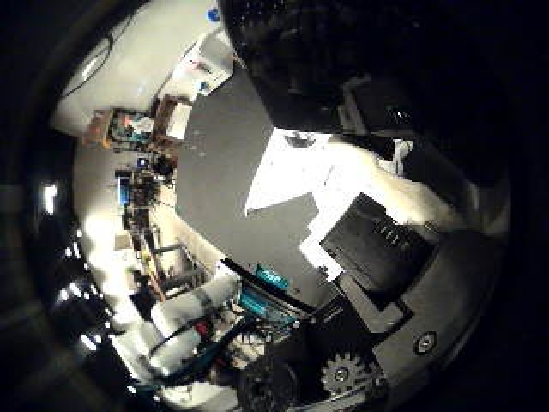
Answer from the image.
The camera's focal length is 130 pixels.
(1) The spot at <213, 270> is it farther from camera than the spot at <251, 205>?
Solution: Yep
(2) is the spot at <208, 100> more distant from the lens than the spot at <241, 253>
Solution: Yep
(3) How much distance separates the camera from the spot at <193, 232>?
Solution: 1.935 m
